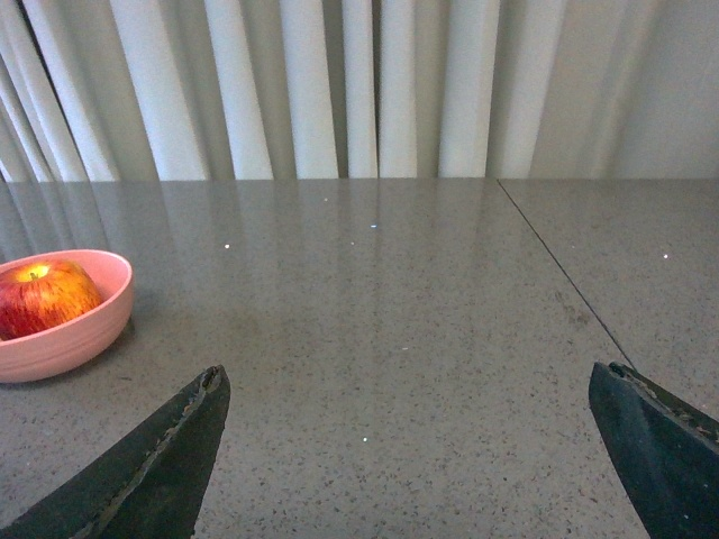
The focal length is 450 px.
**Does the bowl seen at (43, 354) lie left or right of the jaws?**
left

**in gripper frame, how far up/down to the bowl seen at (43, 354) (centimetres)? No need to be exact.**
down by 12

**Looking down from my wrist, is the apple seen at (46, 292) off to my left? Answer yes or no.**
yes

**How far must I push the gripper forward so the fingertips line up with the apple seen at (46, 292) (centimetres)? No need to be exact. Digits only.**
20

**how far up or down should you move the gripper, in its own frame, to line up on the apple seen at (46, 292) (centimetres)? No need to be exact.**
down by 10

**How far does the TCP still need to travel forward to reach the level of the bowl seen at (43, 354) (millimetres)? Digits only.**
151

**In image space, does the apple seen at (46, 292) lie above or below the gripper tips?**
above

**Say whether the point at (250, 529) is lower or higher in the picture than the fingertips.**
lower

